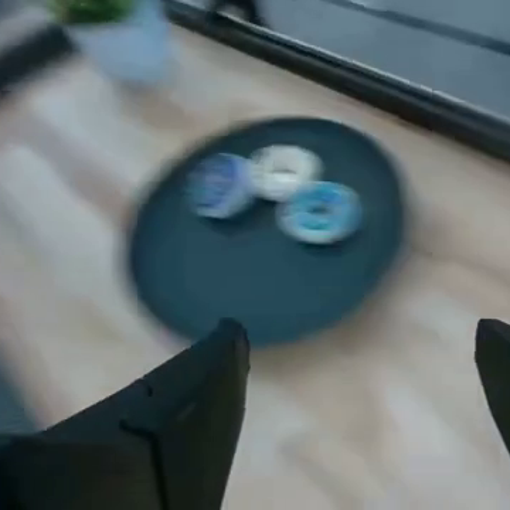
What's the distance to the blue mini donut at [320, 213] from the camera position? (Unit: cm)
30.3 centimeters.
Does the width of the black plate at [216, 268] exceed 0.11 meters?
Yes.
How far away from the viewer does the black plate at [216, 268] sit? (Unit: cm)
31.3 centimeters.
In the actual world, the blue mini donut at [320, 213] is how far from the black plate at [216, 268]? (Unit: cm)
8.0 centimeters.
